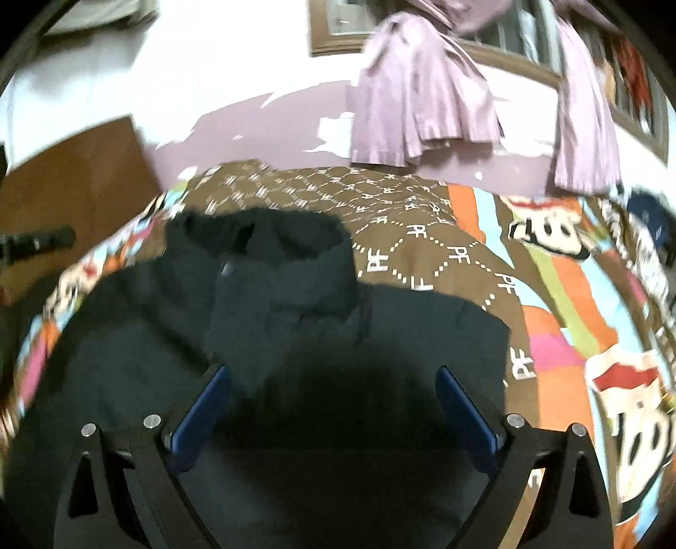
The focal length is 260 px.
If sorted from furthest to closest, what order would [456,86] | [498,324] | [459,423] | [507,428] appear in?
[456,86] → [498,324] → [459,423] → [507,428]

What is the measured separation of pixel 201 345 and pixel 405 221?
300 mm

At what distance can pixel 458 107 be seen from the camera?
55.0 centimetres

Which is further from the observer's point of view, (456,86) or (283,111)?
(283,111)

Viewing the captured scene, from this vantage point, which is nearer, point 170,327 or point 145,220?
point 170,327

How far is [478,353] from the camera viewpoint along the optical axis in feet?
0.533

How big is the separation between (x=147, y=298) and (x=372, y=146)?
0.738 meters

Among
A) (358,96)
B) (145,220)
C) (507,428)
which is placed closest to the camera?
(507,428)

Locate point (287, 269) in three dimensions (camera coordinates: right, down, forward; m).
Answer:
(-0.045, -0.023, 0.254)

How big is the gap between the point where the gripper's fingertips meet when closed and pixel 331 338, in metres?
0.093

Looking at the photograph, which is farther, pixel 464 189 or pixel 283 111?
pixel 283 111

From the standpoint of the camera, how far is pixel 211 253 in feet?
0.836

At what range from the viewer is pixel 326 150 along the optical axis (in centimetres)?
80.9

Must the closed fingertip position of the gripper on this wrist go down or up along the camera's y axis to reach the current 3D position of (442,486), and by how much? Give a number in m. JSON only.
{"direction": "down", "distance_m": 0.070}

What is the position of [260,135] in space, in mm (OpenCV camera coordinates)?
(-273, -584, 805)

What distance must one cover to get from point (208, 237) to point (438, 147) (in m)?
0.703

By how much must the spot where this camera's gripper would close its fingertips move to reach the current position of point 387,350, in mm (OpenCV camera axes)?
(38, 6, 57)

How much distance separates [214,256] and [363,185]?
19.54 inches

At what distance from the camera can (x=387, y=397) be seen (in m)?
0.159

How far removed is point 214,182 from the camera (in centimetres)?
61.4

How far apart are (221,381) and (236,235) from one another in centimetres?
21.2

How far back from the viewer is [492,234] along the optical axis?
0.482 meters

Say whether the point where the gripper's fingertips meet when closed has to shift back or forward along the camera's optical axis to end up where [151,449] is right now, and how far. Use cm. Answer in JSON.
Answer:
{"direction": "back", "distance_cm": 8.0}

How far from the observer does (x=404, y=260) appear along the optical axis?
0.294m

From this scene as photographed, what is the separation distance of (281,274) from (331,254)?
5.7cm

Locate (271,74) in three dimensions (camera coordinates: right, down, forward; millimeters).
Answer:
(-217, -756, 642)

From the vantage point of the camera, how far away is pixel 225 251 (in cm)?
26.6
